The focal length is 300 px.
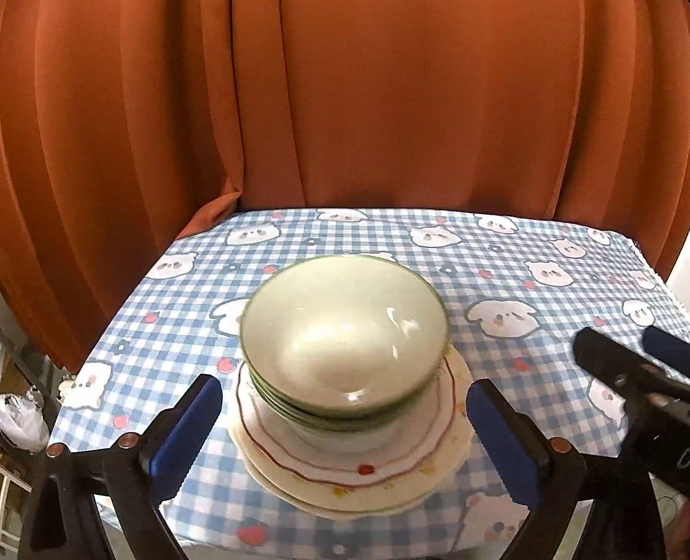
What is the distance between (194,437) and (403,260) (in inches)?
16.64

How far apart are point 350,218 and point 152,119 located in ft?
1.50

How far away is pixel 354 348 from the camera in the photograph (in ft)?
0.70

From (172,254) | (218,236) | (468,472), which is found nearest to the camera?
(468,472)

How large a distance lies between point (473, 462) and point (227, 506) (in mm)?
214

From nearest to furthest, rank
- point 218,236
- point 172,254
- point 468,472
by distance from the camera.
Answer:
point 468,472 < point 172,254 < point 218,236

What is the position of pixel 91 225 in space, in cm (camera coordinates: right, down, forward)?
(-59.9, -13.8, 52.0)

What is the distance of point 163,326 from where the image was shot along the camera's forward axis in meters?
0.34

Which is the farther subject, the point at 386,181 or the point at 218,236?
the point at 386,181

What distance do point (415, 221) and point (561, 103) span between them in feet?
1.42

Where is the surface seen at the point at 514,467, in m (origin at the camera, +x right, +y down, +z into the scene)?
(0.050, 0.054, 0.066)

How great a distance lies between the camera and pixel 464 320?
36.2cm

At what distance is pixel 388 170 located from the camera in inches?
22.67

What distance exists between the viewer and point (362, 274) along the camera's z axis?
8.59 inches

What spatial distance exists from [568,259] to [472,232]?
222 millimetres

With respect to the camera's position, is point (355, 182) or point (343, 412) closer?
point (343, 412)

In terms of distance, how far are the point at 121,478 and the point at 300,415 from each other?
0.10 metres

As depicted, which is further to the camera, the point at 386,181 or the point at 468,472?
the point at 386,181

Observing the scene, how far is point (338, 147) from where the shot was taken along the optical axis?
1.778ft

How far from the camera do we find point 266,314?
0.19 meters

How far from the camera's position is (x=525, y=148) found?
0.52m

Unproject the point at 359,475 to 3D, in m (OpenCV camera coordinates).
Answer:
(0.010, 0.129, 0.170)

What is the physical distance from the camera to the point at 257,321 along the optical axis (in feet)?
0.61
